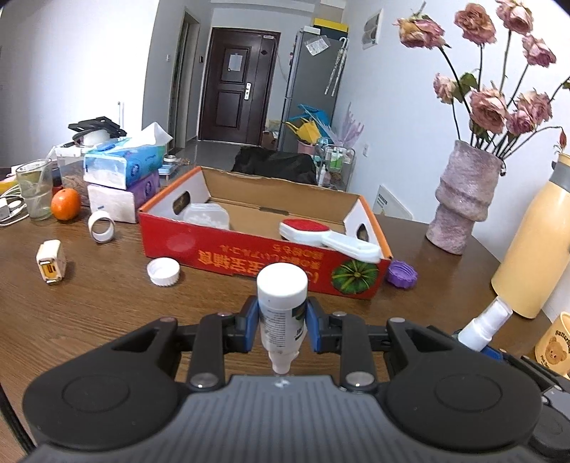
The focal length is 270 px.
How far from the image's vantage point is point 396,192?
1309 millimetres

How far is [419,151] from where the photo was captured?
1.107 meters

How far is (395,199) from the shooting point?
1297 millimetres

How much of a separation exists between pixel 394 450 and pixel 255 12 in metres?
5.015

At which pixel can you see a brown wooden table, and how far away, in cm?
[88,309], 23.8 cm

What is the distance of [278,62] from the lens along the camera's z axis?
3.806 metres

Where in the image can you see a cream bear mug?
[554,342]

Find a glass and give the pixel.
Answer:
(33,188)

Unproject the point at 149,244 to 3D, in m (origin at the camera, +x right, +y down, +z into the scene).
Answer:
(-0.180, 0.011, 0.329)

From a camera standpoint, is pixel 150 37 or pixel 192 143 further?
pixel 192 143

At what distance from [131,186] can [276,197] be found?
0.275m

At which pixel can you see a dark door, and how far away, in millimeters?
(234, 89), 4000 millimeters

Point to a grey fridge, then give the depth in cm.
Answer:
[314,81], 256.3 cm

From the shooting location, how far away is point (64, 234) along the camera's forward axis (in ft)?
1.116

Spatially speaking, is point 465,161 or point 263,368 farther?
point 465,161

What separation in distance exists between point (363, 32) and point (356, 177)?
1364mm

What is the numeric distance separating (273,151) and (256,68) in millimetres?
3317

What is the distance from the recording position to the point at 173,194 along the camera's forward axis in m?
0.395

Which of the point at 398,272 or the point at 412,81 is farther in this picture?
the point at 412,81

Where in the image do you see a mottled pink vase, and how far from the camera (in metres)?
[463,199], 0.455 metres

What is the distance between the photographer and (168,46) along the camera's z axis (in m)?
2.253

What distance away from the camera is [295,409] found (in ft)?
0.161

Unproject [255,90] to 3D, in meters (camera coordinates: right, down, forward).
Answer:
(-0.465, -2.497, 4.048)
